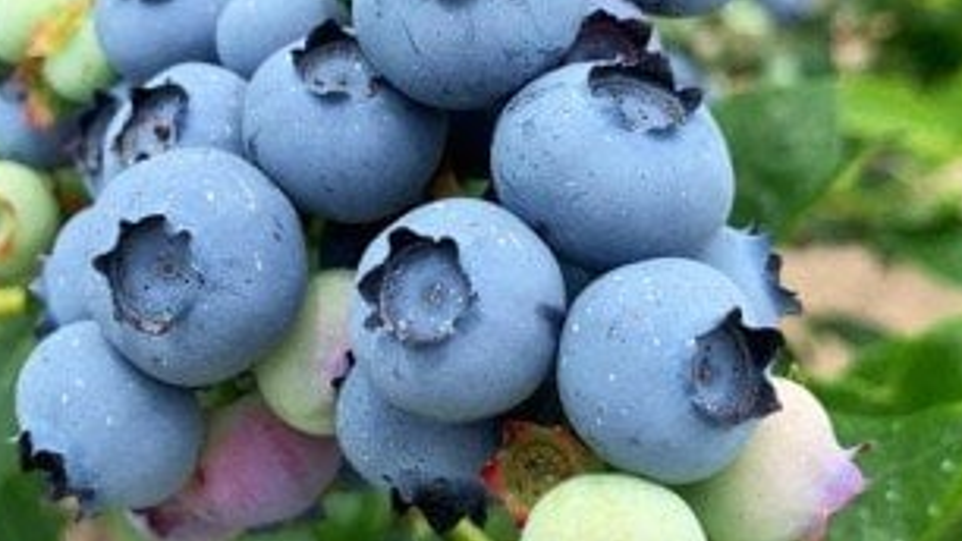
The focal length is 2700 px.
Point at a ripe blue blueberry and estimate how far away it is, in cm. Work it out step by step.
Location: (614, 161)
Opposite edges: (495, 133), (730, 190)
Size in the image = √((730 - 495)² + (190 - 133)²) = 242 px
Actual size ≈ 1.7 cm
Distance from the camera = focal length · actual size / size in the image = 2700 · 1.7 / 242 = 19.0 cm
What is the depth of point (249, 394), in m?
0.207
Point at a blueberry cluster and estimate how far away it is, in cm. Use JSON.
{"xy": [429, 212], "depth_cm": 18.5}
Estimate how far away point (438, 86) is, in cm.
19.1
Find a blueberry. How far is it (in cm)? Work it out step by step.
Location: (457, 309)
Opposite edges: (435, 416), (479, 202)
Size in the image = √((479 - 435)² + (416 - 202)²) = 218 px
Actual size ≈ 1.5 cm
Distance from the camera = focal length · actual size / size in the image = 2700 · 1.5 / 218 = 18.6 cm
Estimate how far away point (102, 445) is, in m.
0.194
